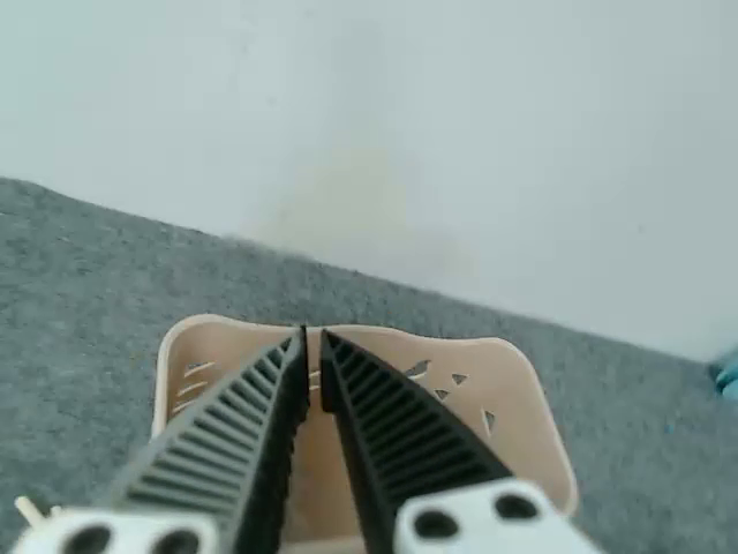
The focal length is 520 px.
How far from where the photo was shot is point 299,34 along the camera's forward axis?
0.273 meters

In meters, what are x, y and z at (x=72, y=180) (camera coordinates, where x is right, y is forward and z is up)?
(-0.205, 0.361, 0.068)

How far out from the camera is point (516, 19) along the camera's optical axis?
26.6 cm

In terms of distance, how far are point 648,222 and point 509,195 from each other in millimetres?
111

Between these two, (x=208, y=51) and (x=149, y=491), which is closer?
(x=149, y=491)

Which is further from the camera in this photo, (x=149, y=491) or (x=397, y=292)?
(x=397, y=292)

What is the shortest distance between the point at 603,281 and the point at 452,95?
0.230 m

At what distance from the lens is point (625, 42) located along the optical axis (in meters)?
0.273

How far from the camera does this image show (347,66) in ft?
0.943

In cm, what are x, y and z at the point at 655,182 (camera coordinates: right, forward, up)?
(19.3, 35.3, 6.5)

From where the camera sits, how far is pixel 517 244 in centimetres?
40.5

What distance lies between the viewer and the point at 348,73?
291 mm

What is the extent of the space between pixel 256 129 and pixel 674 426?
1.407 ft

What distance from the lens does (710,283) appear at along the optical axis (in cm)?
44.2

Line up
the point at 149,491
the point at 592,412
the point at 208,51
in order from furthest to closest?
the point at 592,412, the point at 208,51, the point at 149,491

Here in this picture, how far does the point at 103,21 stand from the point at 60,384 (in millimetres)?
196

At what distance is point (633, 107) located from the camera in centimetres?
30.3

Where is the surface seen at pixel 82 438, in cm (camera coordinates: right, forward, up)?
(-15.3, 27.8, -8.5)

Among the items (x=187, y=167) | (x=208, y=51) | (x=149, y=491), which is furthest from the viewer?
(x=187, y=167)

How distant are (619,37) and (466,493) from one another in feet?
0.903

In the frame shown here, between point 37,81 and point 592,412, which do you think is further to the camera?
point 592,412

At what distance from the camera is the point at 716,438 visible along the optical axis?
47.7 centimetres

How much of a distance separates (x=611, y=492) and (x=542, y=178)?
24.3cm
